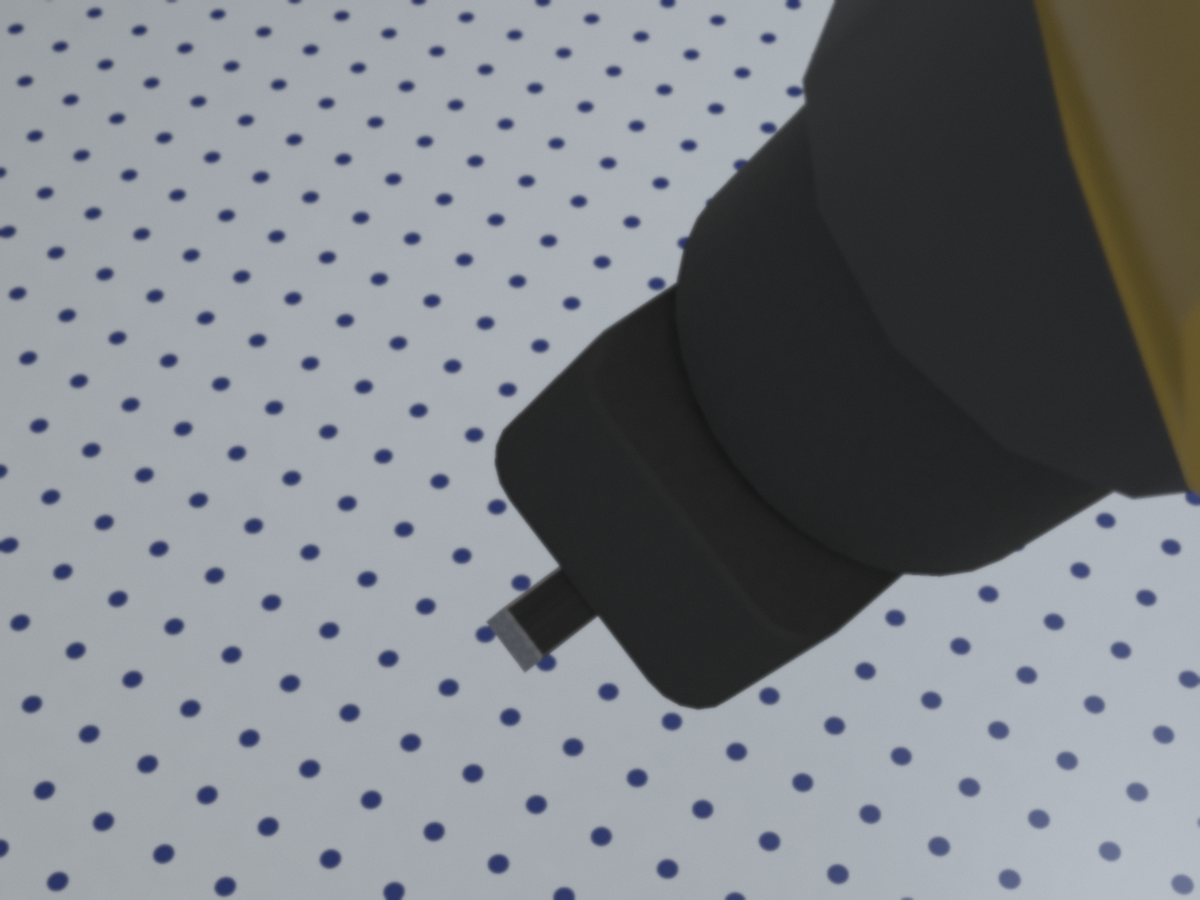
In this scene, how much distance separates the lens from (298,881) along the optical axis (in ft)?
5.420

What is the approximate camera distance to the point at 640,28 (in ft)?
7.273

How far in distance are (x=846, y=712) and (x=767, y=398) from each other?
1.487 metres

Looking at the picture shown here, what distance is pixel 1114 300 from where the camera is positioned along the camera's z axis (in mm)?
219

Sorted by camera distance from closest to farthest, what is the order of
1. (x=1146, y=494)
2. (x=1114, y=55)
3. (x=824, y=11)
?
(x=1114, y=55) < (x=1146, y=494) < (x=824, y=11)

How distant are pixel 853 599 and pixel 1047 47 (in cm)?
9.3

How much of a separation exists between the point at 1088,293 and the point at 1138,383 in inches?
0.49

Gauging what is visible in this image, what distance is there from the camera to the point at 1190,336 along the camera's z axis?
0.171 meters

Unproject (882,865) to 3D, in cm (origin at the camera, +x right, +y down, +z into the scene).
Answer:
(21.2, 31.2, 164.8)

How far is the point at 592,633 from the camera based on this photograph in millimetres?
1780

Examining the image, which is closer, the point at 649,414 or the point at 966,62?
the point at 966,62

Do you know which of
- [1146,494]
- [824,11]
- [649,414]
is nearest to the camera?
[1146,494]

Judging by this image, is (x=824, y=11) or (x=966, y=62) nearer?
(x=966, y=62)

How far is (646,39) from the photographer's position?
2207mm

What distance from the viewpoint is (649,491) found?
0.276 m

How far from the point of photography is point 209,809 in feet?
5.548

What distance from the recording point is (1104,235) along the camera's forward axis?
0.202 meters

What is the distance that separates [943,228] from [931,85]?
1.5cm

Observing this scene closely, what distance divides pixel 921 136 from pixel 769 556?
7.0 centimetres

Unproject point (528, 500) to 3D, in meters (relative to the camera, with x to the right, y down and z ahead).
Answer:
(-0.010, 0.007, 0.295)

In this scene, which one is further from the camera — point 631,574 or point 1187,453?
point 631,574

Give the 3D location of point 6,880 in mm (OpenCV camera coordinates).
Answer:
(-448, 325, 1659)
